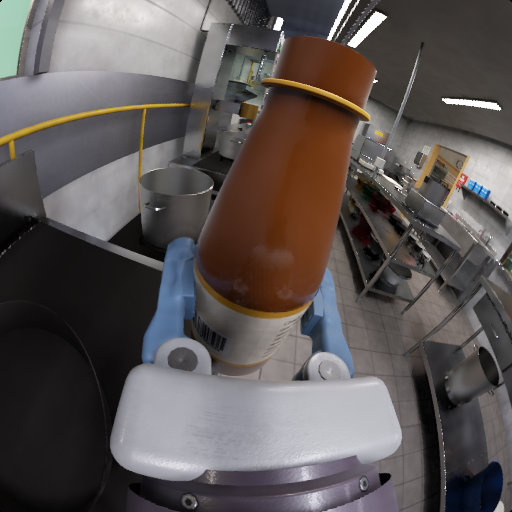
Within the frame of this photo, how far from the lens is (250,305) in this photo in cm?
7.6

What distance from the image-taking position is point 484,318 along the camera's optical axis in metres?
0.710

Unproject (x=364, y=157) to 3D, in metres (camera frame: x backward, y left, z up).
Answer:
(-2.595, -1.535, 1.393)

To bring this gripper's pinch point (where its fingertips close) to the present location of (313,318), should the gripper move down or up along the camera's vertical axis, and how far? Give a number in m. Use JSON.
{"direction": "down", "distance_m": 0.022}

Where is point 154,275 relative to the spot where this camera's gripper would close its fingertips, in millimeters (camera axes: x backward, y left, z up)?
(-287, 204, -33)

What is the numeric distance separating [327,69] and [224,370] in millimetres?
147

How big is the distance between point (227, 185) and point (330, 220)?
36mm

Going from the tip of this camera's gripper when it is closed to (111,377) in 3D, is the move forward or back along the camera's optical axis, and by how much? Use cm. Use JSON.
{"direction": "forward", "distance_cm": 11.3}

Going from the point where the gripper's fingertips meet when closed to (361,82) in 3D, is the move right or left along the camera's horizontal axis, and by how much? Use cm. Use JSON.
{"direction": "right", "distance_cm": 3.2}

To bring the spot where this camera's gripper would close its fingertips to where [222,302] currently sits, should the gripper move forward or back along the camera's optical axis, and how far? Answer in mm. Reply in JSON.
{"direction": "back", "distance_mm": 43}

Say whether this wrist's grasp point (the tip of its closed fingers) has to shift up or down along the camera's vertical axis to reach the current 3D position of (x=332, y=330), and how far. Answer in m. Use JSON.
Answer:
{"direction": "down", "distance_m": 0.026}

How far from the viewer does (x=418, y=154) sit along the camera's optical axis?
12.272 ft

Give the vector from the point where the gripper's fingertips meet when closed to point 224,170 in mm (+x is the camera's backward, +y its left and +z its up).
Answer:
(-1109, 187, 521)

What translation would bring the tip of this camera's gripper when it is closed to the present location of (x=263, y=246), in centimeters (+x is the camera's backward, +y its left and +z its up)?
(5.6, -0.5, 0.9)

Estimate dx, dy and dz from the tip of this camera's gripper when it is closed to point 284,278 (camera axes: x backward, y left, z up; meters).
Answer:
(0.051, -0.012, -0.001)

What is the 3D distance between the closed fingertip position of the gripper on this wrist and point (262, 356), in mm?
50

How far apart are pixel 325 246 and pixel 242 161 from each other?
4.0 cm

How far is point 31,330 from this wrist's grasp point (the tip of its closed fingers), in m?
0.356

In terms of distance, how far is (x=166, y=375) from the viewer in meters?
0.040

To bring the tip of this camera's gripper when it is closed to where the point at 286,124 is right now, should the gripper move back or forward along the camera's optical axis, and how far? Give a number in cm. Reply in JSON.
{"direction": "back", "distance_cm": 7.1}
